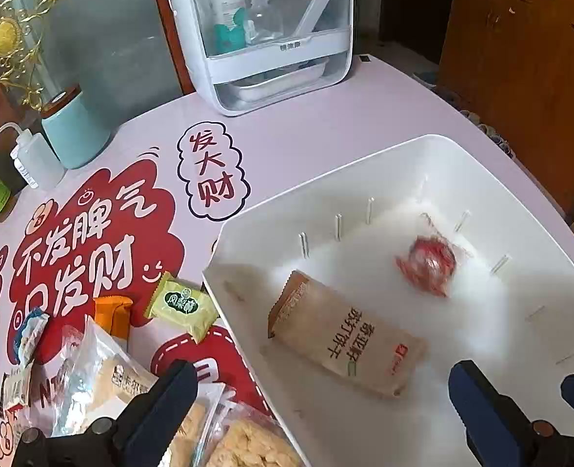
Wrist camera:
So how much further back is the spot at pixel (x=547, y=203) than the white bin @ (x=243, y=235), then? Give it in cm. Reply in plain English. That's about 7 cm.
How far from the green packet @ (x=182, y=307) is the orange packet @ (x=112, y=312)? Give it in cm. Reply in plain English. Around 8 cm, point to point.
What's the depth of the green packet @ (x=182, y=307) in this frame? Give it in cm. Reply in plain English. 25 cm or so.
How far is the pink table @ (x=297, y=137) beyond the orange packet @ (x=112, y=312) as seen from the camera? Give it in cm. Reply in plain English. 14 cm, approximately.
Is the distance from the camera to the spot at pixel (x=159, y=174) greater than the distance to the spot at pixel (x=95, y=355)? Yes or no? Yes
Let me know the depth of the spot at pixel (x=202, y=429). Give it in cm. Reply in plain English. The spot at pixel (x=202, y=429) sits about 19 cm away.
